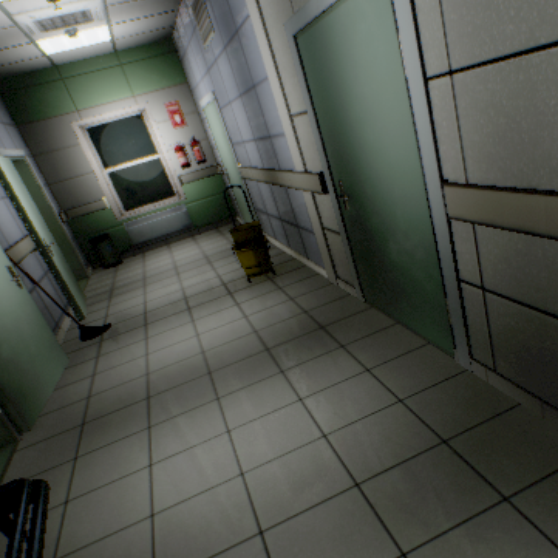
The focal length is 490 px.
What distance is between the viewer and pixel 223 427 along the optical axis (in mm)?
3197

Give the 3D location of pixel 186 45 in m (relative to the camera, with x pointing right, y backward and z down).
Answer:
(-1.34, -8.89, -3.53)

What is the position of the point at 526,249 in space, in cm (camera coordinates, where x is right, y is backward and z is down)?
(106, -203, -12)

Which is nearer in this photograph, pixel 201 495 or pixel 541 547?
pixel 541 547

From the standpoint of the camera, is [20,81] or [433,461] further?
[20,81]

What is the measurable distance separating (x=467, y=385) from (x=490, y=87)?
1.57 meters

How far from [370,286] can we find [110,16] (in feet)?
18.3

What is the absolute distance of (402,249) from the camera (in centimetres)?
327

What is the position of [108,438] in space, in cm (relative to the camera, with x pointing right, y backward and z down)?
(-118, -358, 115)

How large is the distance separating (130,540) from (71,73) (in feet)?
30.1

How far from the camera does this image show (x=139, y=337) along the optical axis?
554 centimetres

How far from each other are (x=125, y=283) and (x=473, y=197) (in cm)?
696

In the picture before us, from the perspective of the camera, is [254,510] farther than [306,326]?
No

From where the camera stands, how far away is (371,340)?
145 inches

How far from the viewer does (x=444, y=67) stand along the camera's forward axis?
225 centimetres

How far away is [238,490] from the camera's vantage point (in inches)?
99.3

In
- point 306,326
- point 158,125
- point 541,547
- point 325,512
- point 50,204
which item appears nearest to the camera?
point 541,547

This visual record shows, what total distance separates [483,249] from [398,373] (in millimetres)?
1092

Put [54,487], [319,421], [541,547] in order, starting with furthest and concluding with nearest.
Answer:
1. [54,487]
2. [319,421]
3. [541,547]

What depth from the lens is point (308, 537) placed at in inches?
80.4

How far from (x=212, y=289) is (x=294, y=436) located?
12.5 ft

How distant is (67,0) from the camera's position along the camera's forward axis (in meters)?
6.51

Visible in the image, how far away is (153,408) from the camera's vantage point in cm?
379
